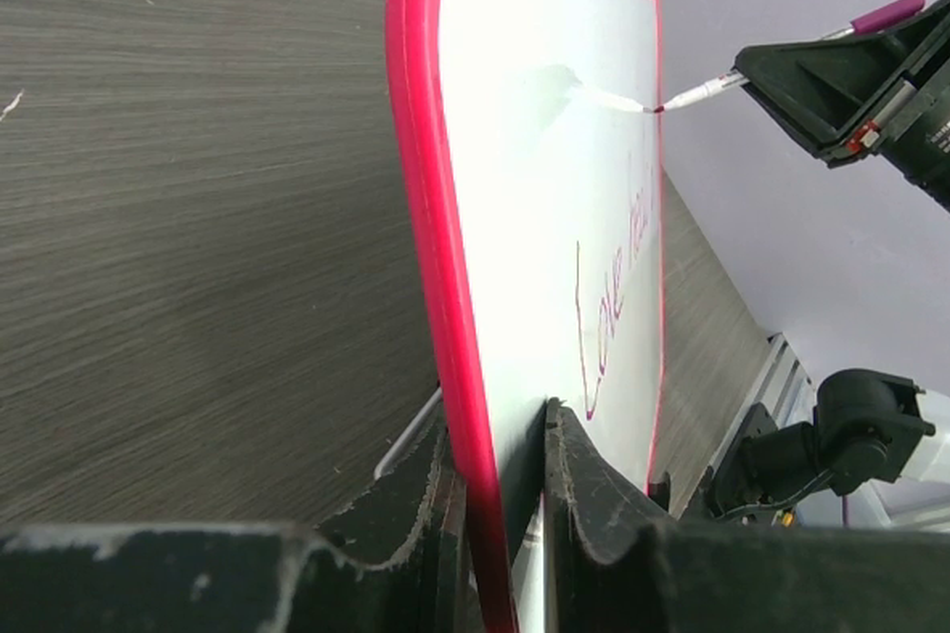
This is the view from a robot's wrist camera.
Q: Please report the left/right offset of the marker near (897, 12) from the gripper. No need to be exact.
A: 0.24 m to the right
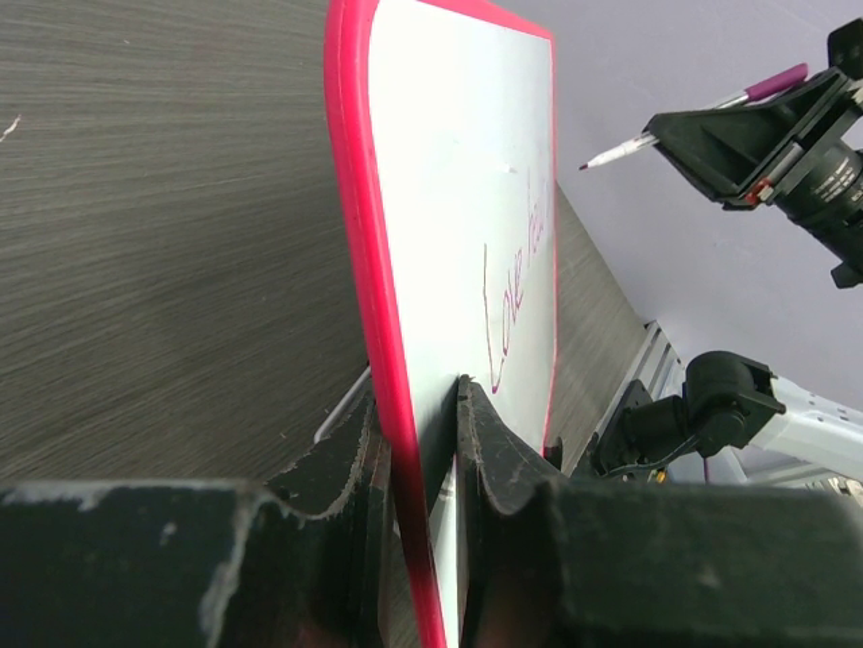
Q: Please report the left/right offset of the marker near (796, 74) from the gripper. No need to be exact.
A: 0.27 m to the right
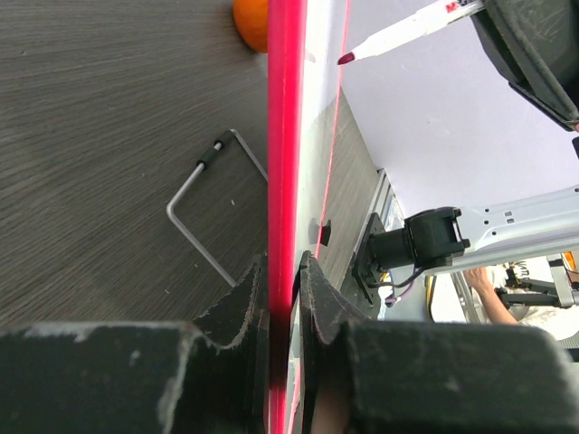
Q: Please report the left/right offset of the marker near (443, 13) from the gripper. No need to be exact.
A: 0.06 m to the right
